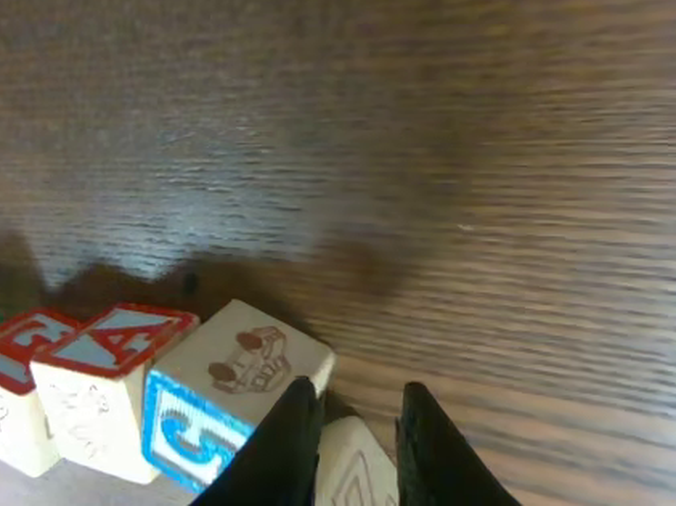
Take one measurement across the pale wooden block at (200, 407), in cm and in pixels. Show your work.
Physical span ≈ 4.3 cm
Edge pixels: (144, 455), (296, 329)
Span in pixels = √((296 − 144)² + (455 − 329)²) = 197 px
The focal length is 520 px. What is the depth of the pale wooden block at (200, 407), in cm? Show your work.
Distance = focal length × physical span ÷ span in pixels = 520 × 4.3 ÷ 197 = 11.4 cm
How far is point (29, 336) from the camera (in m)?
0.150
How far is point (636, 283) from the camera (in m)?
0.093
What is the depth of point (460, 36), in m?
0.090
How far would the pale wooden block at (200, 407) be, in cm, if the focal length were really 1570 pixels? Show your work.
Distance = focal length × physical span ÷ span in pixels = 1570 × 4.3 ÷ 197 = 34.3 cm
